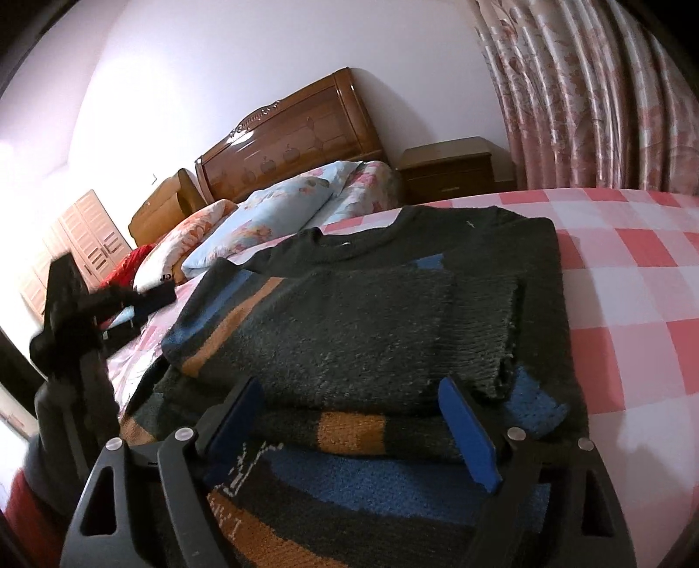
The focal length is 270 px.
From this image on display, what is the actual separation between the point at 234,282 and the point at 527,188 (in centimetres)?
133.7

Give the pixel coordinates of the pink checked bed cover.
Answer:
[634,279]

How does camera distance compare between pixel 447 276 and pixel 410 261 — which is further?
pixel 410 261

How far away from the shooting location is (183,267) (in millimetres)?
997

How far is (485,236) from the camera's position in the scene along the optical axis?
0.191 metres

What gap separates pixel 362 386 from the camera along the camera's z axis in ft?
0.423

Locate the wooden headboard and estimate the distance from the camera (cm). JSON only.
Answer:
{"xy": [288, 148], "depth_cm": 150.0}

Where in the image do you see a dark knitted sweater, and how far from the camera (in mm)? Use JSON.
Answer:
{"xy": [358, 323], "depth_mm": 166}

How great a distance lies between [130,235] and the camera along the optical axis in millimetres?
2742

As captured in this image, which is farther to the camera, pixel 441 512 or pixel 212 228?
pixel 212 228

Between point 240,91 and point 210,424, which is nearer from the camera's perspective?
point 210,424

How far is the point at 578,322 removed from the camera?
0.121 m

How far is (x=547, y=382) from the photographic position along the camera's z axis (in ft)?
0.301

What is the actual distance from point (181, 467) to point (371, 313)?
13.5 cm

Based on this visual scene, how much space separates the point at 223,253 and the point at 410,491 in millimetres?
883

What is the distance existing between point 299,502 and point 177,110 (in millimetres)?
2679

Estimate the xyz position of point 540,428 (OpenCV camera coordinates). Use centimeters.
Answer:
(7.8, 5.0, 8.0)

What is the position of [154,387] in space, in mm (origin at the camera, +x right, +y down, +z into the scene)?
(-218, 93, 236)

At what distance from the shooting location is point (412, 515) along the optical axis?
8.9 cm

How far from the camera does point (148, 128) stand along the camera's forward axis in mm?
1677

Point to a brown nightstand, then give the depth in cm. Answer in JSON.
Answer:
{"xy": [450, 170], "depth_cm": 108.0}
